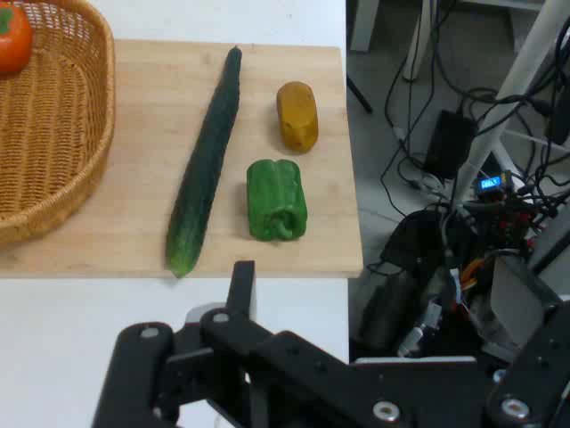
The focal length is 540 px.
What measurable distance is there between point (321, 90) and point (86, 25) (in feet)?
1.02

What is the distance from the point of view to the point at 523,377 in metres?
0.10

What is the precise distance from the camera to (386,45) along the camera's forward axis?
2022mm

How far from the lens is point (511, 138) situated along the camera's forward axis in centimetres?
171.3

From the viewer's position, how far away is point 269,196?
0.55 metres

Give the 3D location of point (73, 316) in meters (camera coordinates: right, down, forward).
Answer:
(-0.203, 0.098, 0.520)

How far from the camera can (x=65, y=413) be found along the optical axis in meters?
0.47

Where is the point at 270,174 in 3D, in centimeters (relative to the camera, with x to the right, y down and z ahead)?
(-1.6, -4.1, 57.1)

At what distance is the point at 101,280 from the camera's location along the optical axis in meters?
0.54

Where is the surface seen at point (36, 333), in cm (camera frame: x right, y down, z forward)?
(-23.3, 11.2, 50.8)

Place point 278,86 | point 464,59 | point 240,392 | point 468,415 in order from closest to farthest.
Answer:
point 468,415 → point 240,392 → point 278,86 → point 464,59

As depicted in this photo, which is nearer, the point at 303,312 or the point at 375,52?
the point at 303,312

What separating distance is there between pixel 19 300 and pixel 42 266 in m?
0.04

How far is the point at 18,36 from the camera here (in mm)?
669

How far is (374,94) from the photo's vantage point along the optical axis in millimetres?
1877

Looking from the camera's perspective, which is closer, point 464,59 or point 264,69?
point 264,69

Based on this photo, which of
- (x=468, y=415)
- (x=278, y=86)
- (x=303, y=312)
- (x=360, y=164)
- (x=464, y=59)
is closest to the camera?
(x=468, y=415)

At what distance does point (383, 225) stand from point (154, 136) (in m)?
1.04

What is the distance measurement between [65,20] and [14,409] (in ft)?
1.59

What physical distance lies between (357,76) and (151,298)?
154.8 cm

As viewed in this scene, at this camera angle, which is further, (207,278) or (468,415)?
(207,278)

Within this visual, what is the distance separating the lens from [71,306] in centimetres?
52.5

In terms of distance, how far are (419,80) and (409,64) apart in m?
0.07
